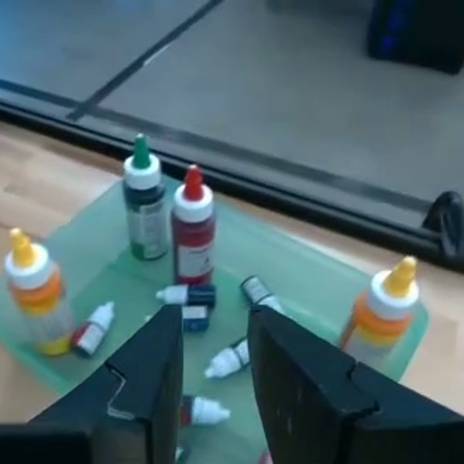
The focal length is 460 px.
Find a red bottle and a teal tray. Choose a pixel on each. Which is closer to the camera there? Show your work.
Red bottle: pixel (193, 199), depth ~ 32.3 cm
Teal tray: pixel (316, 284), depth ~ 39.5 cm
Comparison: 32.3 < 39.5
Answer: red bottle
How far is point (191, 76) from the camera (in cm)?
237.0
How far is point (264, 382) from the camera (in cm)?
10.1
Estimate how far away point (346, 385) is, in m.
0.068
